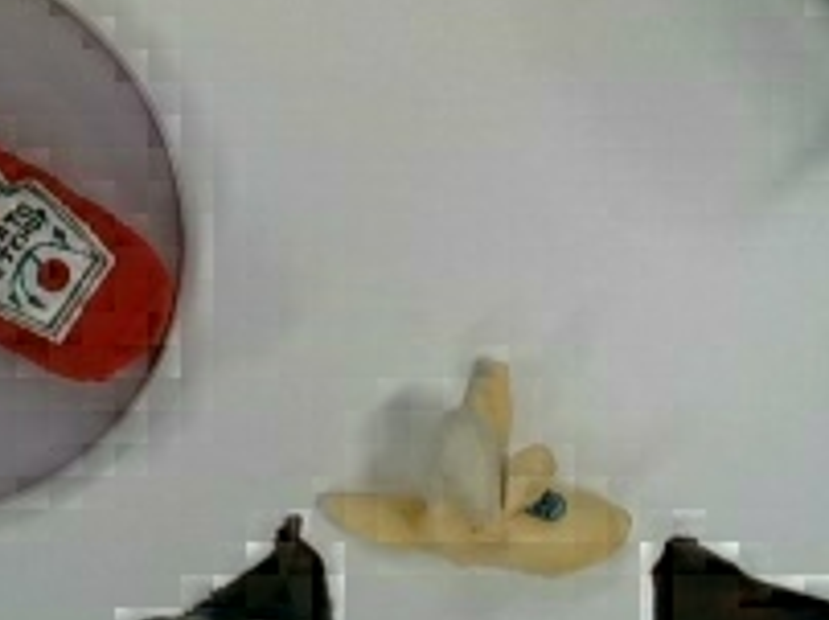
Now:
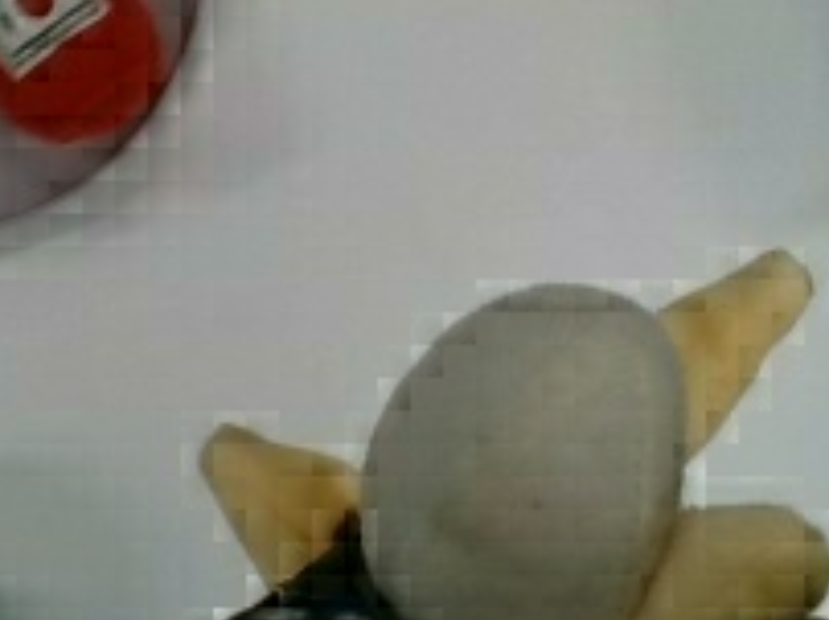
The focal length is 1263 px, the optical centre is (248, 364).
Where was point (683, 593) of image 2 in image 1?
moved
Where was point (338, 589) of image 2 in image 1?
on the gripper
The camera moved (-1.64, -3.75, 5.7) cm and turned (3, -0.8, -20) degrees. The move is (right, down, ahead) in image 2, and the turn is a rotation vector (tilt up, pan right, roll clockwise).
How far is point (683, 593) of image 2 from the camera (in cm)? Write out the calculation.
Same point in image 1: it moved, so can't triangulate
Estimated depth ≈ 14.7 cm
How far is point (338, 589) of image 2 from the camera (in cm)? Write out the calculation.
Same point in image 1: it moves with the camera, so can't triangulate
Estimated depth ≈ 15.2 cm
